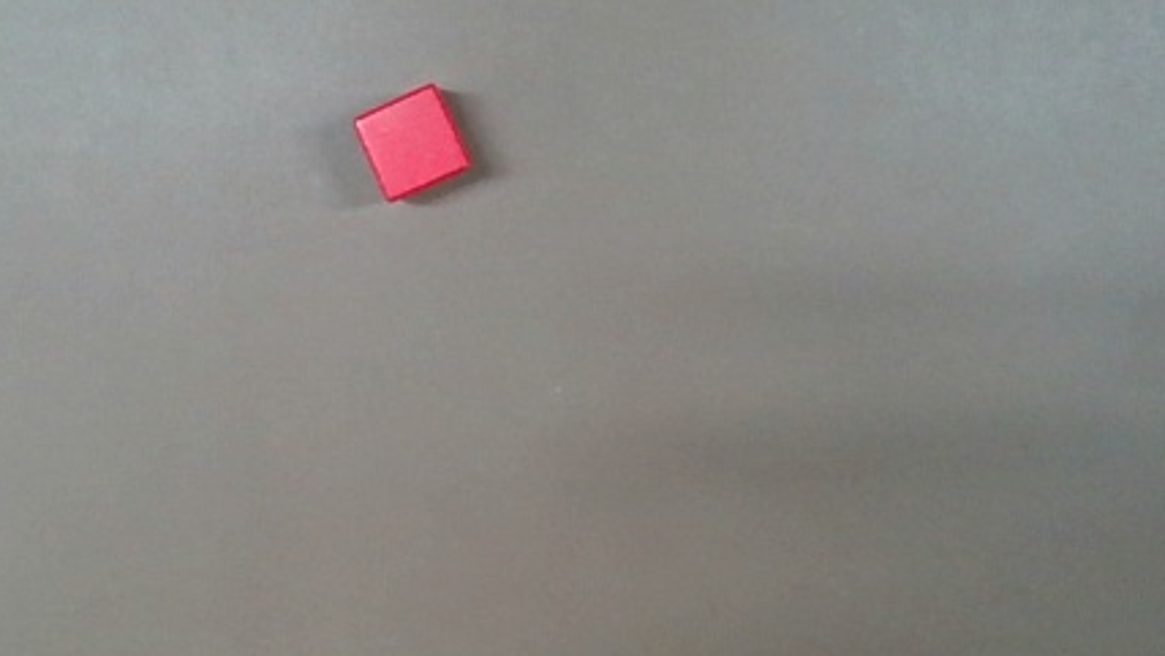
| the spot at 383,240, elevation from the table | 0 millimetres |
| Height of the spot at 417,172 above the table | 52 millimetres |
